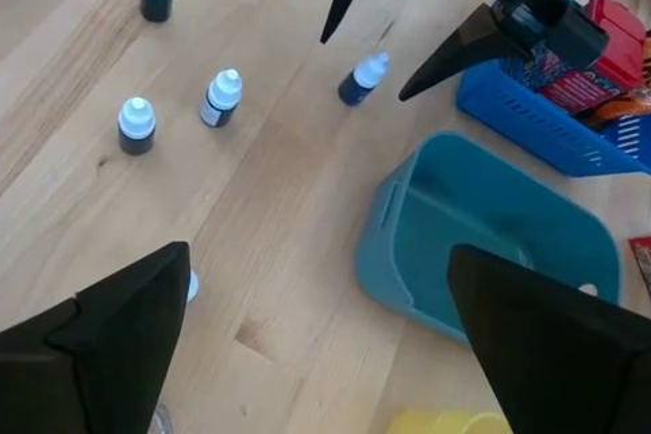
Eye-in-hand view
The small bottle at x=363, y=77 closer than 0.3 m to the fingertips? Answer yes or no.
Yes

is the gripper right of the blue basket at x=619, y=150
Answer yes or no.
No

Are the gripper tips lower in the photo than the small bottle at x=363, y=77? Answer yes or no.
Yes.

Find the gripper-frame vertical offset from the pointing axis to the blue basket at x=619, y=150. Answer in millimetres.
Move 27 mm down.

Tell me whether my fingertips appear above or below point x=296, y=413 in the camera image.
In the camera image, the fingertips are above point x=296, y=413.

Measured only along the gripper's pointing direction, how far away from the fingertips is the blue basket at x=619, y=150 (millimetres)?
About 198 mm along the axis.

